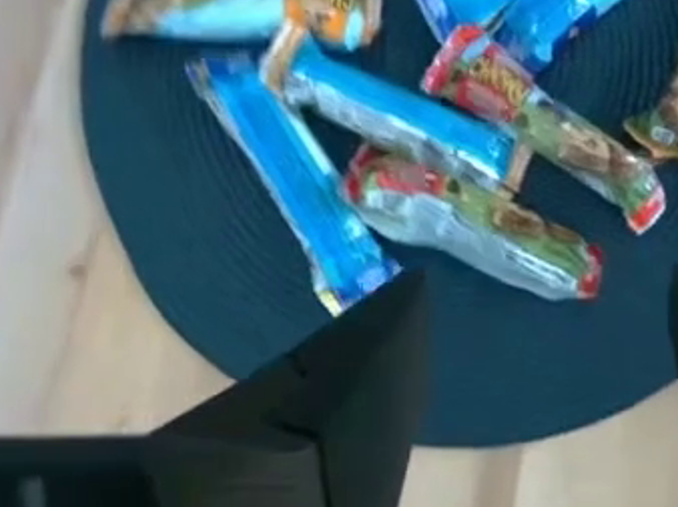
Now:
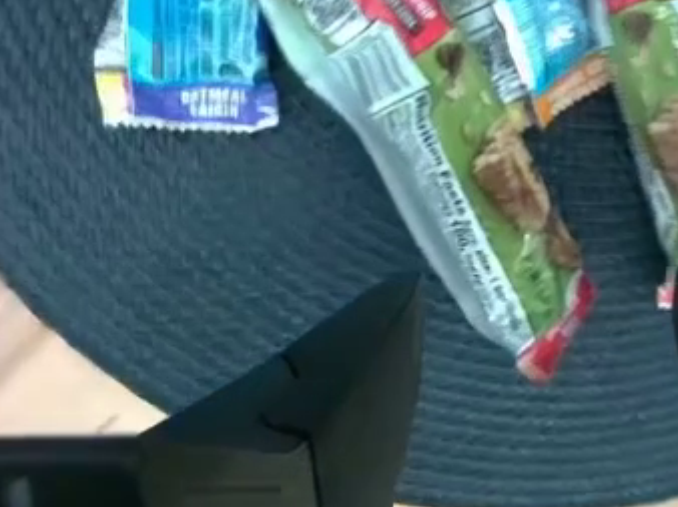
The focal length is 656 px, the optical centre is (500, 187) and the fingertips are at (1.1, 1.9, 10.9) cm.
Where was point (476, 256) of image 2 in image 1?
[524, 262]
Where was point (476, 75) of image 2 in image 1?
[469, 187]
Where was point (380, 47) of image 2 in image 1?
[423, 204]
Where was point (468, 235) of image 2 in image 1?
[514, 255]
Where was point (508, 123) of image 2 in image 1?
[499, 198]
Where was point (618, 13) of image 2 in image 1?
[511, 120]
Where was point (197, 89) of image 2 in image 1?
[362, 275]
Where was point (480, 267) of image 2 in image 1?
[529, 265]
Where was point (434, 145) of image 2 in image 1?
[473, 227]
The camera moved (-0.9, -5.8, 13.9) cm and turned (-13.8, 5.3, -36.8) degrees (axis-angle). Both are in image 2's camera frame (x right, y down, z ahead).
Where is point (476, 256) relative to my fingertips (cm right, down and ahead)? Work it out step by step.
In image 1: (524, 262)
Lens distortion: small
Without the rotation = (524, 262) rotated by (13.8, -5.3, 36.8) degrees = (467, 94)
Disparity in y = 94 - 256 = -162 px
Pixels from centre = 94 - 187 = -93 px
Depth = (focal length * move down - pixels from centre * move ahead) / disparity = (656 * (-5.8) - (-93) * 13.9) / (-162) = (-3804.8 - (-1292.7)) / (-162) = -2512.1 / (-162) = 15.5 cm
Right of the camera = (x - centre x) * depth / focal length = (476 - 500) * 15.5 / 656 = -0.6 cm
Down from the camera = (y - centre y) * depth / focal length = (256 - 187) * 15.5 / 656 = 1.6 cm
From the fingertips = (right, down, depth) - fingertips = (-0.6, 1.6, 15.5) - (1.1, 1.9, 10.9) = (-1.7, -0.3, 4.6) cm
Between the fingers? no
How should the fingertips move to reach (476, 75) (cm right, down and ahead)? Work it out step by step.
In image 1: (469, 187)
Lens distortion: small
Without the rotation = (469, 187) rotated by (13.8, -5.3, 36.8) degrees = (467, -3)
Disparity in y = -3 - 75 = -78 px
Pixels from centre = -3 - 187 = -190 px
Depth = (focal length * move down - pixels from centre * move ahead) / disparity = (656 * (-5.8) - (-190) * 13.9) / (-78) = (-3804.8 - (-2641)) / (-78) = -1163.8 / (-78) = 14.9 cm
Right of the camera = (x - centre x) * depth / focal length = (476 - 500) * 14.9 / 656 = -0.5 cm
Down from the camera = (y - centre y) * depth / focal length = (75 - 187) * 14.9 / 656 = -2.5 cm
From the fingertips = (right, down, depth) - fingertips = (-0.5, -2.5, 14.9) - (1.1, 1.9, 10.9) = (-1.6, -4.4, 4.0) cm
Between the fingers? no
